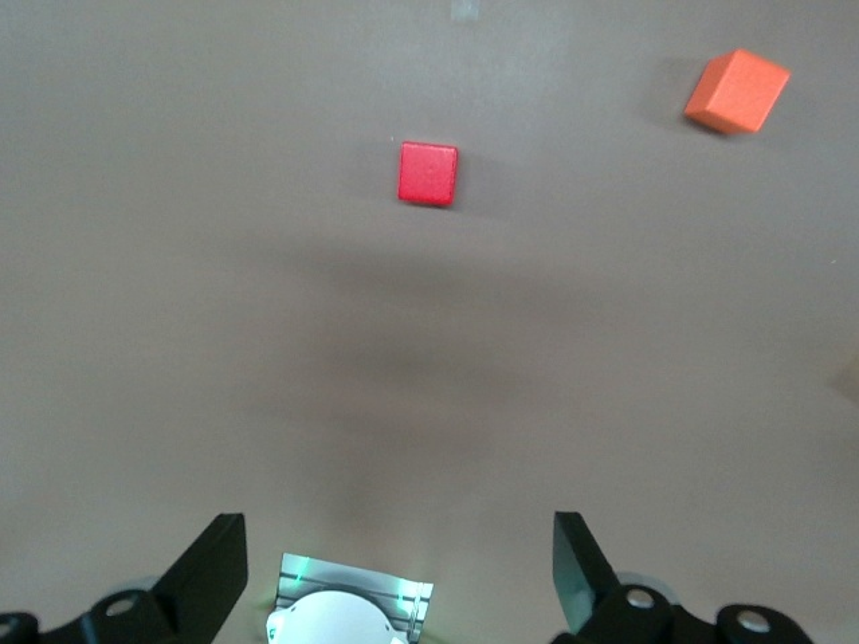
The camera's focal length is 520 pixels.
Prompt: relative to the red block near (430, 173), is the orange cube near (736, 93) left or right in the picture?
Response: right

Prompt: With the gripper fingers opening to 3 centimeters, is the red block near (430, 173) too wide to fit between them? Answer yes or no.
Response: yes

